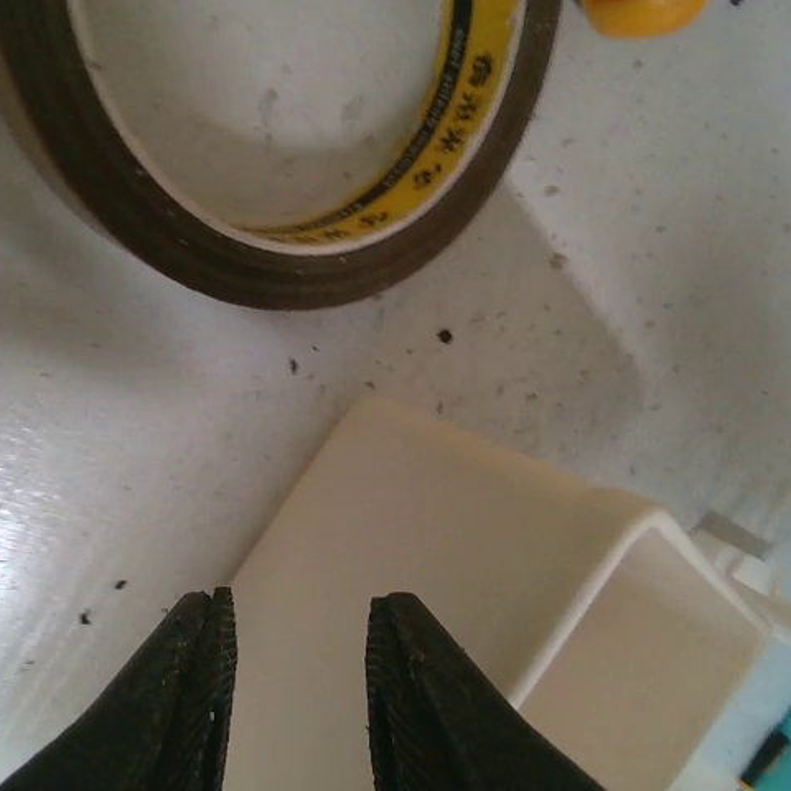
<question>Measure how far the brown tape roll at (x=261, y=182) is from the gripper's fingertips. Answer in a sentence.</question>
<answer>I'd put it at 7.9 cm.</answer>
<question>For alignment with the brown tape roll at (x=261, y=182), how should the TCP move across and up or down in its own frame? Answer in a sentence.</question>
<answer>The gripper should go 0.9 cm left and 5.7 cm up.</answer>
